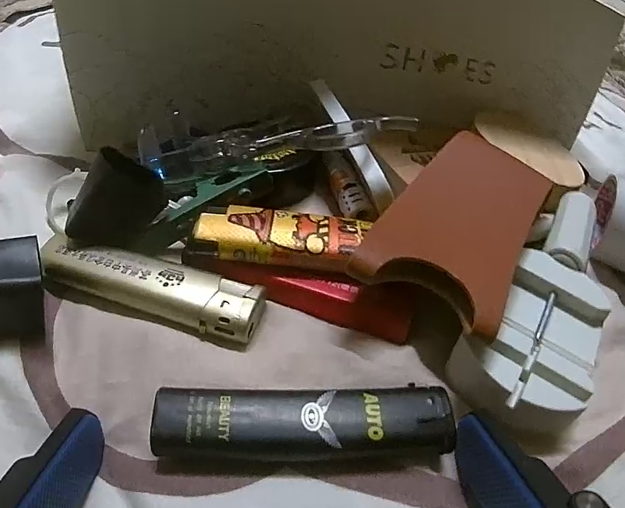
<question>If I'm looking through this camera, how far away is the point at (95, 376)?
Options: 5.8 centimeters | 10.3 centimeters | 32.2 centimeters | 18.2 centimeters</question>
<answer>10.3 centimeters</answer>
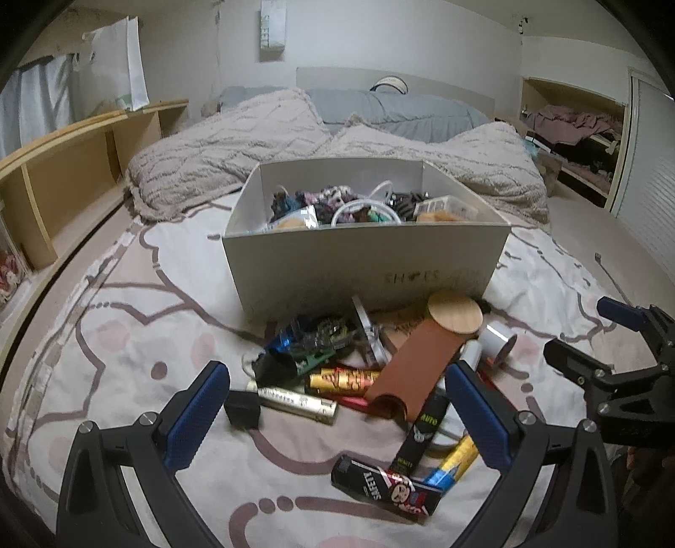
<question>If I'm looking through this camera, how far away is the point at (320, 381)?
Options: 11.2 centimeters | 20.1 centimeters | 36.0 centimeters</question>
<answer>20.1 centimeters</answer>
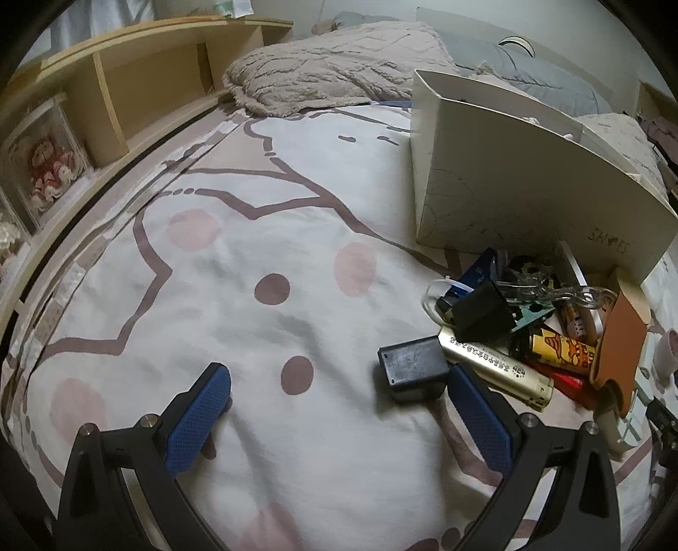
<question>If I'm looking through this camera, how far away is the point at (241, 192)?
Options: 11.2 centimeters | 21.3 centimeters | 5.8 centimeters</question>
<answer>21.3 centimeters</answer>
